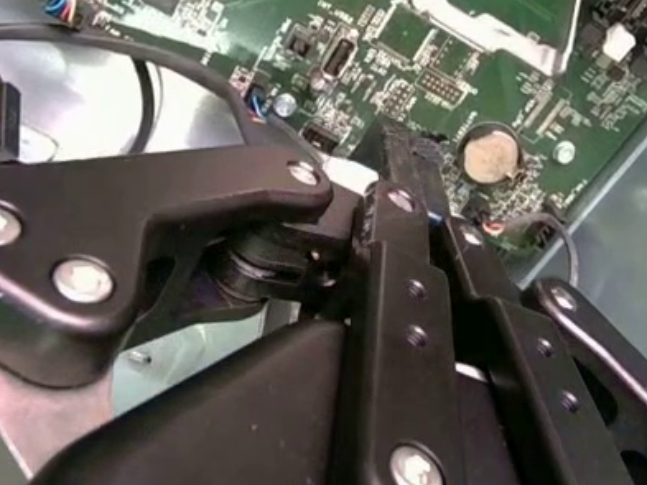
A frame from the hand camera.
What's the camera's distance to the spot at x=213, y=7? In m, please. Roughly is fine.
Approximately 0.21 m

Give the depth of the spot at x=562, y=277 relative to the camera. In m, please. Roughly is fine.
Approximately 0.24 m

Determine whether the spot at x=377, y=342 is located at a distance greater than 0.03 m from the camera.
Yep

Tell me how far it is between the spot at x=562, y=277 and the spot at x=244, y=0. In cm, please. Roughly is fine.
Approximately 15 cm

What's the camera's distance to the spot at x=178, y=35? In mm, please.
Approximately 215 mm

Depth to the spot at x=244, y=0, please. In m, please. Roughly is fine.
Approximately 0.21 m

